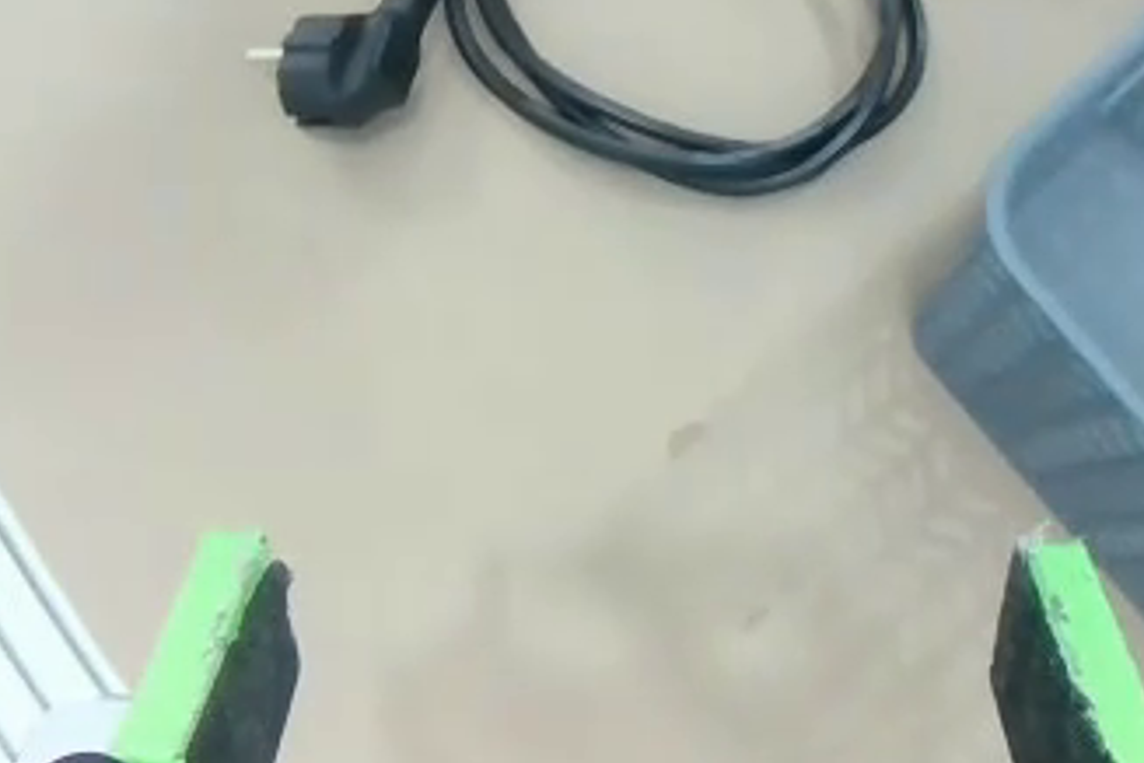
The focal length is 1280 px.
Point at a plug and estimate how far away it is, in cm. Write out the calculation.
Pixel: (348, 68)
Endpoints: (279, 103), (431, 16)
Apparent size = sqrt((431 - 279)^2 + (103 - 16)^2) = 175 px
True size ≈ 5.5 cm
Depth = focal length * true size / apparent size = 1280 * 5.5 / 175 = 40.2 cm
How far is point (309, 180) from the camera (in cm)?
39.8
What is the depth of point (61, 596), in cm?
35.2
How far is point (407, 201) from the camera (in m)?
0.400
